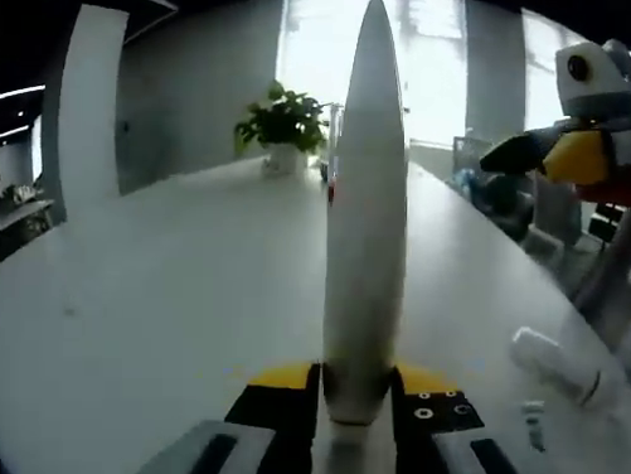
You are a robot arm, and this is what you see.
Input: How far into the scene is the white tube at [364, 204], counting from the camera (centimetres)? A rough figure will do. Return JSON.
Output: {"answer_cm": 8}
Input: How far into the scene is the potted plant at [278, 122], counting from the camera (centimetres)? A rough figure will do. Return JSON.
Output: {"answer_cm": 89}
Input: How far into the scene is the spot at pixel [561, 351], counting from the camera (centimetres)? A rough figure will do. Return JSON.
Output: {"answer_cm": 14}
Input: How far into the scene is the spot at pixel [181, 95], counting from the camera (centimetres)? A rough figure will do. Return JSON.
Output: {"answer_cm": 203}
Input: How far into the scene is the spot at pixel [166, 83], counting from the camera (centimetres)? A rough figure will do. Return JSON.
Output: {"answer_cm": 200}
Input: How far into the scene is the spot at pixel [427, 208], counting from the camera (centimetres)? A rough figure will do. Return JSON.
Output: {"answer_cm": 53}
